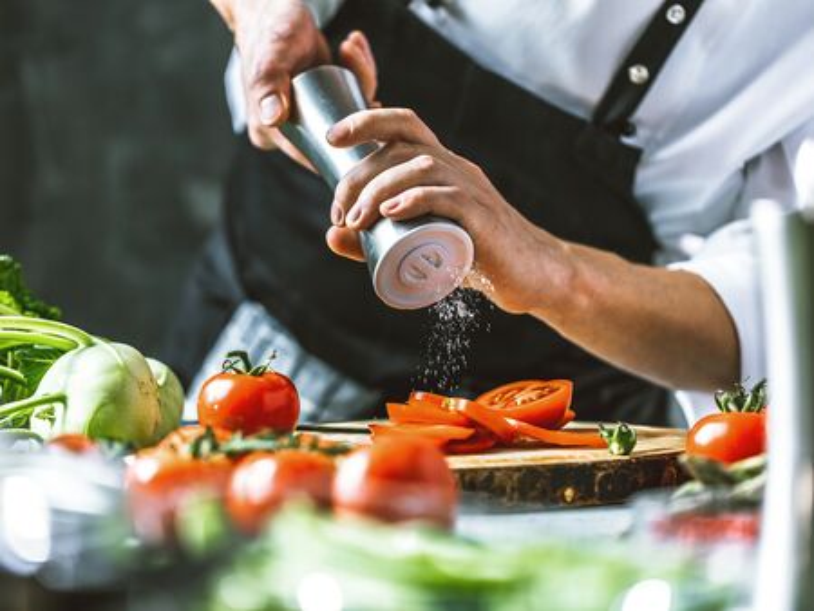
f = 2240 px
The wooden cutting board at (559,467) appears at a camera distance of 139.5 cm.
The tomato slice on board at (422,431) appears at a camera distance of 145.9 cm.
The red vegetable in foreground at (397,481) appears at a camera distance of 105.3 cm.
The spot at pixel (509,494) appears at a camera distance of 138.2 cm.
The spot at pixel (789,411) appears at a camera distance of 95.5 cm.
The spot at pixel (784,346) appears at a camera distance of 95.0 cm.
